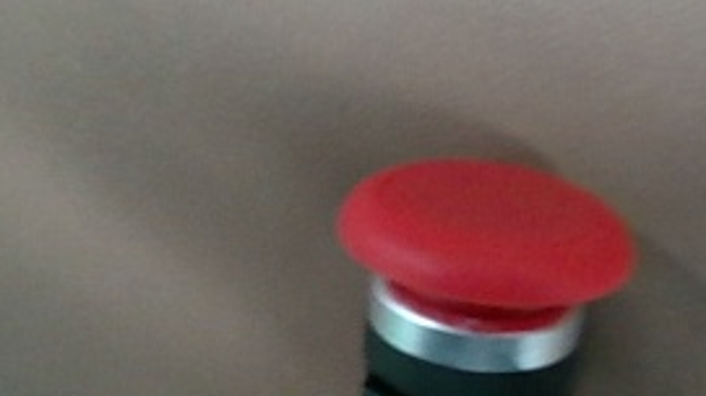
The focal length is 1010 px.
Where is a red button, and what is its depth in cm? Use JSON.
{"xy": [470, 238], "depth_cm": 12.4}
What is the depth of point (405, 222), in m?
0.125
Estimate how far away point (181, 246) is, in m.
0.156
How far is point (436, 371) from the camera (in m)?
0.128
